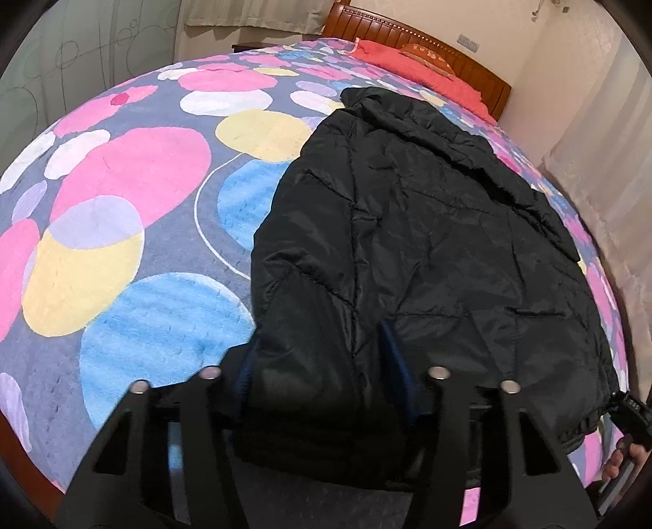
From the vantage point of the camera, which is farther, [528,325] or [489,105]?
[489,105]

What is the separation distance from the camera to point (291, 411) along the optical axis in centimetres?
7.7

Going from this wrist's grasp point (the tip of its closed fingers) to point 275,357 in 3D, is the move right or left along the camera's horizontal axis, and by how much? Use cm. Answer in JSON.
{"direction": "left", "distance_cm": 1.9}

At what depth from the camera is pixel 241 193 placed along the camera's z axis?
0.529ft

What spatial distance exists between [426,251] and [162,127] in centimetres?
26.8

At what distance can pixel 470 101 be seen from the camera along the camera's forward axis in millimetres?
1059

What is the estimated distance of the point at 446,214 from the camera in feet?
0.619

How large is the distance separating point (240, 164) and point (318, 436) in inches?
7.42

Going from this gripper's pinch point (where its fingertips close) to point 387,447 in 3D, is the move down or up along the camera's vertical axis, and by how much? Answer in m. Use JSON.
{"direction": "down", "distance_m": 0.039}

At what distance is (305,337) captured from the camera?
0.095m

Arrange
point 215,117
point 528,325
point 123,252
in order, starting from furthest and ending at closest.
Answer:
1. point 215,117
2. point 528,325
3. point 123,252

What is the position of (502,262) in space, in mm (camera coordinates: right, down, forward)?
(144, -1, 168)

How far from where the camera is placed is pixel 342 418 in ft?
0.263

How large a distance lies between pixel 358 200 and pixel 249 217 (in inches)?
2.76

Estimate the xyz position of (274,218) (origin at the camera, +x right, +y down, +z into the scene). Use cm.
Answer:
(-2.8, -2.4, 13.3)

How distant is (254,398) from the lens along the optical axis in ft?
0.250

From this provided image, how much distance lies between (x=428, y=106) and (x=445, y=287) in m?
0.377

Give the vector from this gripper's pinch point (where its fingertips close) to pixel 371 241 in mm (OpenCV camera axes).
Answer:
(26, -48, 15)

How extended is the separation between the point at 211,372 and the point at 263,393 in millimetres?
20

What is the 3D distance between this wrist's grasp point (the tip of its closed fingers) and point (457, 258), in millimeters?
102

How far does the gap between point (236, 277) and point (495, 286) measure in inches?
6.67

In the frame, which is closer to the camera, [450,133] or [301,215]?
[301,215]

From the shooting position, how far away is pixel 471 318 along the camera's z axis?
0.129 m

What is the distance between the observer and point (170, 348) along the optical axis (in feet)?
0.305

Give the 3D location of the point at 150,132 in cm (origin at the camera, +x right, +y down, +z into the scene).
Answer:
(-17.5, -13.0, 17.7)

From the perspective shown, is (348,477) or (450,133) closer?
(348,477)

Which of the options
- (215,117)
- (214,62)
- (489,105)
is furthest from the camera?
(489,105)
